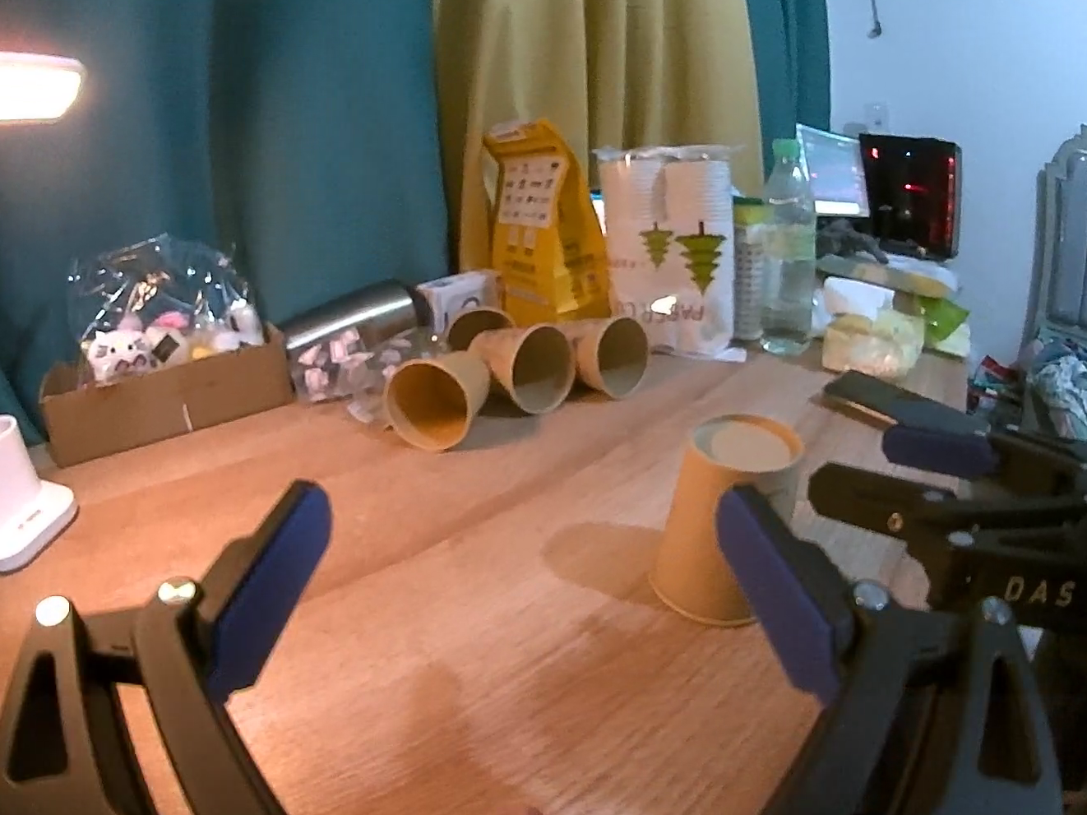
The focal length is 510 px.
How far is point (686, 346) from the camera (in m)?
0.525
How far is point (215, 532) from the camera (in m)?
0.265
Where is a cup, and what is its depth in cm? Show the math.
Location: (534, 371)
Edges: (506, 329), (563, 400)
Size in the image = √((563 − 506)² + (400 − 329)²) = 91 px
Real size ≈ 8.1 cm
Depth = focal length × real size ÷ size in the image = 510 × 8.1 ÷ 91 = 45.4 cm
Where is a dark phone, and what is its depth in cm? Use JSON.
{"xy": [872, 396], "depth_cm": 36.7}
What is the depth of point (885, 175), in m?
1.549
